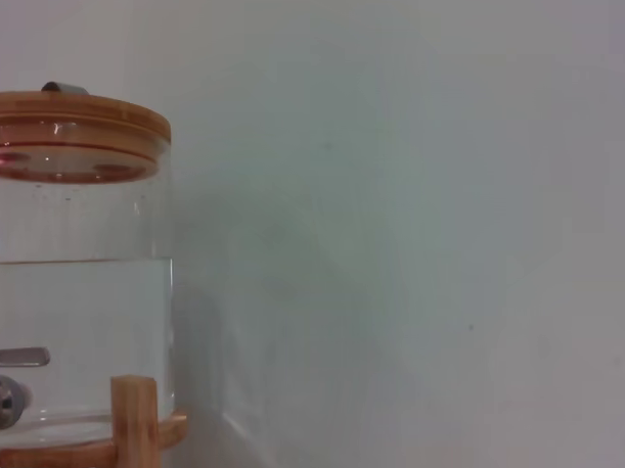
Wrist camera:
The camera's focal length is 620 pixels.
Estimate how far from the lens point (503, 394) is.
17.3 inches.
Estimate how far from the lens point (396, 450) is.
18.7 inches.
Estimate how far from the lens point (304, 461) is.
20.1 inches.
Estimate how far from the lens point (465, 145) is.
17.9 inches.
